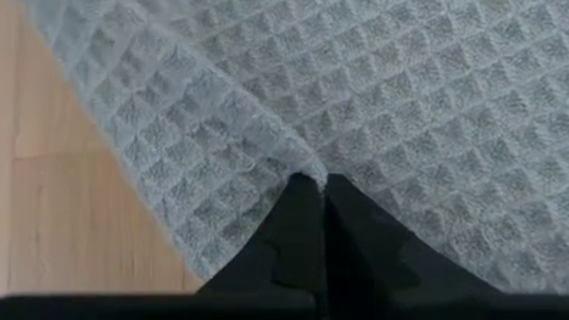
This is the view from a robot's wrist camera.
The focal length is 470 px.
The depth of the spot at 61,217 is 12.8 centimeters.
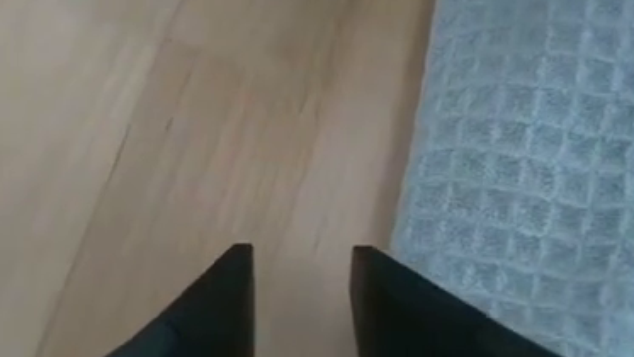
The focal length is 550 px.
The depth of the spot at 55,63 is 14.1 centimeters.
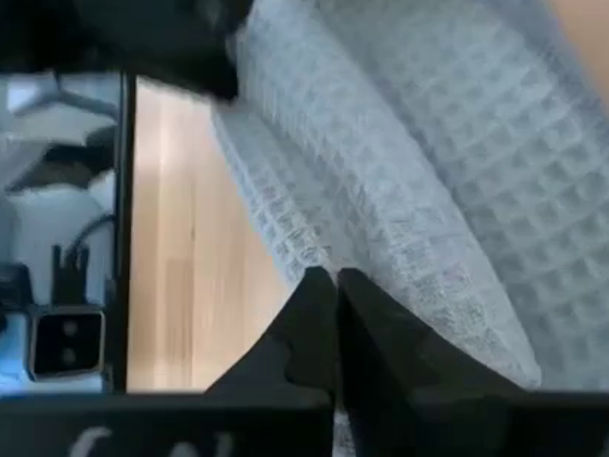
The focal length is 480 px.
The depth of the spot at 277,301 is 20.4 centimeters.
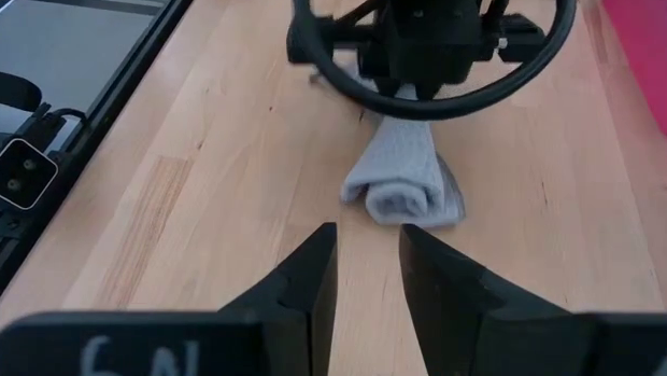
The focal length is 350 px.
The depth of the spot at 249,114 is 34.1 centimeters.
